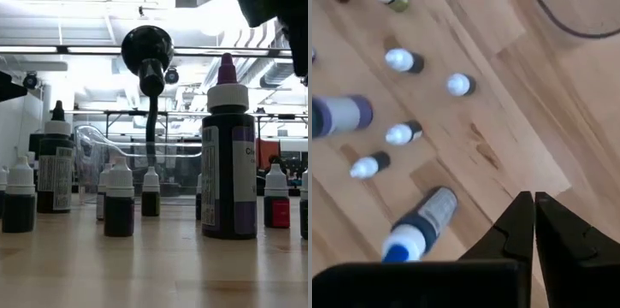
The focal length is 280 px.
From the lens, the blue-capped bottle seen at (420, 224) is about 22.3 cm away.
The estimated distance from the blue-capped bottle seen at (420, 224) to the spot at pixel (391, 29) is 17.8 cm.
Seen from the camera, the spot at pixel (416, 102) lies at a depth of 27.6 cm.
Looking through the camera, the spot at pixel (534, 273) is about 28.7 cm away.
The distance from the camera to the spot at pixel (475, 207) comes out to 28.8 cm.
